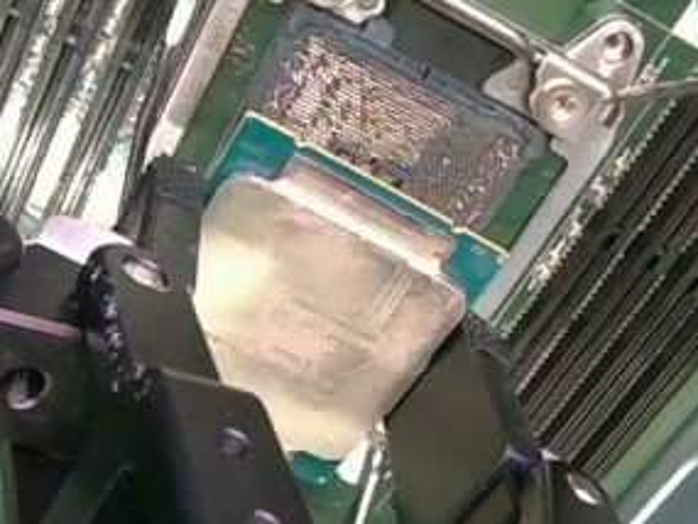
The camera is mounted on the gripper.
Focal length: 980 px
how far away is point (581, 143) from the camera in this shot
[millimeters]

It's roughly 183 mm from the lens.

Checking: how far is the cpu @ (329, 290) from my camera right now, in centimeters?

Its depth is about 14.2 cm.

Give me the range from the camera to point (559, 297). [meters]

Approximately 0.198 m.

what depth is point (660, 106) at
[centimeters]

About 18.5 cm.

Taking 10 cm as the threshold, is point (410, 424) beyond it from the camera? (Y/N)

Y

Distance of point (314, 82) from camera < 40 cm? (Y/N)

Y

